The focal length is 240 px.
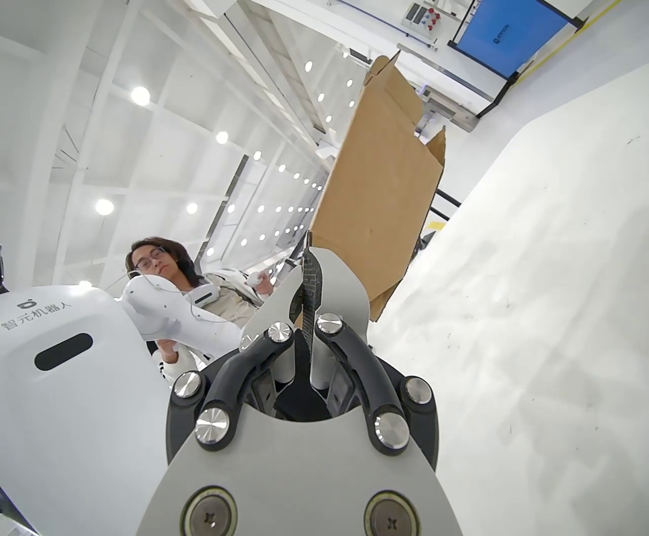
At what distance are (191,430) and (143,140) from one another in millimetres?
3757

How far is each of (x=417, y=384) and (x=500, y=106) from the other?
15.812ft

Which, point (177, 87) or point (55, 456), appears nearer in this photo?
point (55, 456)

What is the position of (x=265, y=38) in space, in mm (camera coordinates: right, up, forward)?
(-587, 3232, 3360)

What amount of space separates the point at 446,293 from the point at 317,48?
508.3cm

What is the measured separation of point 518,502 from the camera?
0.14 m

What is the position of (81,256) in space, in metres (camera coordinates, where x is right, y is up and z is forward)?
(-2.802, 0.087, 2.998)

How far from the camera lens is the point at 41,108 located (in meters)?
1.77

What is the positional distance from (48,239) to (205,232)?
7.383 ft

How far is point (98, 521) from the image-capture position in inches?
9.30

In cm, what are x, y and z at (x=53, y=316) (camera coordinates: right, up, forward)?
(-32.6, -7.0, 30.7)

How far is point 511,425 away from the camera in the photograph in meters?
0.19

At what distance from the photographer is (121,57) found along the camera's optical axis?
2.27m

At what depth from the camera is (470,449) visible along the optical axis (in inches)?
8.15

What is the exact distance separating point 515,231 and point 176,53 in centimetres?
374.9

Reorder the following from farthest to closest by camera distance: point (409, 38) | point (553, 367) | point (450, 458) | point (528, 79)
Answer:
point (409, 38)
point (528, 79)
point (450, 458)
point (553, 367)

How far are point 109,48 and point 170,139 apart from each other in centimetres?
113.4

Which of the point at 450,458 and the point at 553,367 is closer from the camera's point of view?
the point at 553,367

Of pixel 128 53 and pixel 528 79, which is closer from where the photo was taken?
pixel 128 53

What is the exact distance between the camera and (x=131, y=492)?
0.864ft

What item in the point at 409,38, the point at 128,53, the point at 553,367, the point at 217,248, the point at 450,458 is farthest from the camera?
the point at 217,248

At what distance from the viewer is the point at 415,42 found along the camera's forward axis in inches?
126.65

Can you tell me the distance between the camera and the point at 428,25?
3.21 meters
